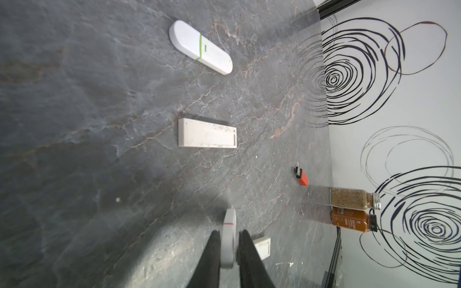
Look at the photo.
In the camera's picture, would you move the gripper up or down to point at the white drives seen at column 207, row 133? Answer: Up.
Work out how far left or right the red drive seen at column 301, row 176 is from the claw. Give it in centimeters. Answer: Right 12.6 centimeters.
Checking alignment with the white drives seen at column 207, row 133: does the arm go left or right? Answer: Left.
how far ahead of the gripper tips is the white drives seen at column 207, row 133 along its axis
Give it in centimeters. Answer: Approx. 4.9 centimeters.
How far must the jaws travel forward to reach the level of the red drive seen at column 301, row 176? Give it in centimeters. Answer: Approx. 16.4 centimeters.
